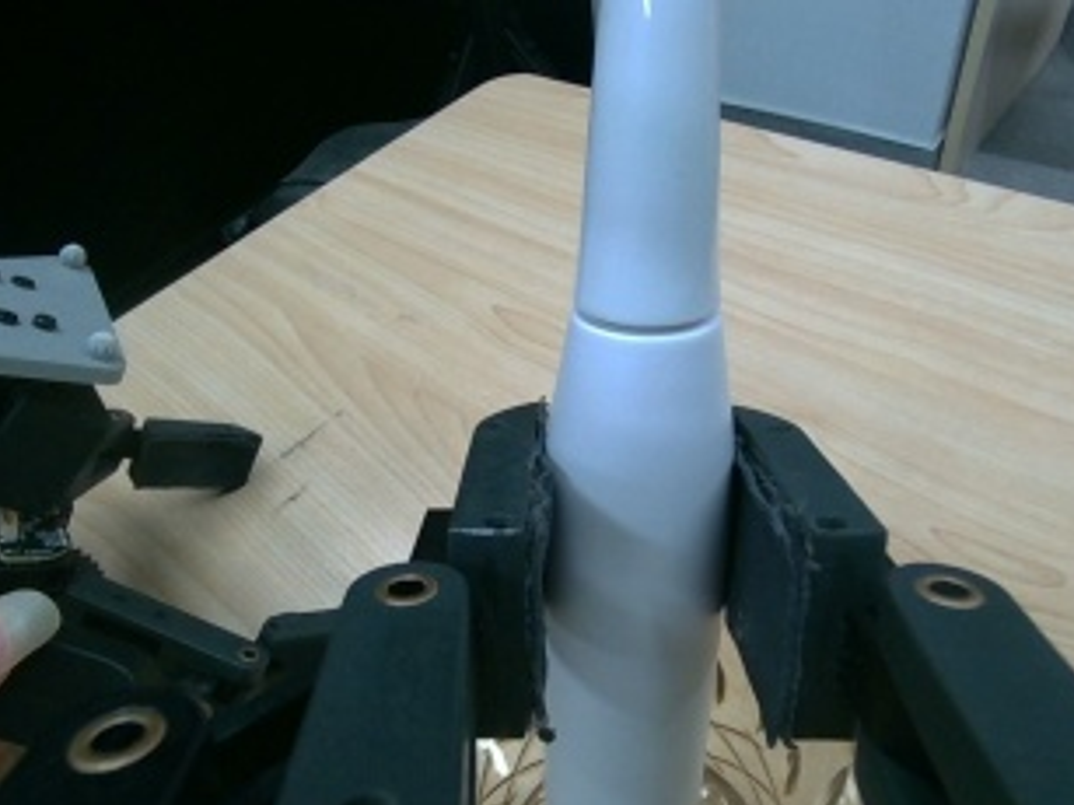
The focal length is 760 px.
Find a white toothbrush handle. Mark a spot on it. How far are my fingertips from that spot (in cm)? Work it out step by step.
Where the fingertips would meet: at (625, 463), depth ≈ 11.2 cm
White toothbrush handle: at (638, 460), depth ≈ 8.4 cm
Forward = object depth − fingertip depth = 8.4 − 11.2 = -2.8 cm
Right of the fingertips ≈ -0.1 cm
Down from the fingertips ≈ -0.2 cm
Straight-line distance = √(forward² + right² + down²) = √((-2.8)² + (-0.1)² + (-0.2)²) = 2.8 cm
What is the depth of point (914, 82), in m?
1.204
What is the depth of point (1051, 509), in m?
0.232
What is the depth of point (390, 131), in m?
1.518
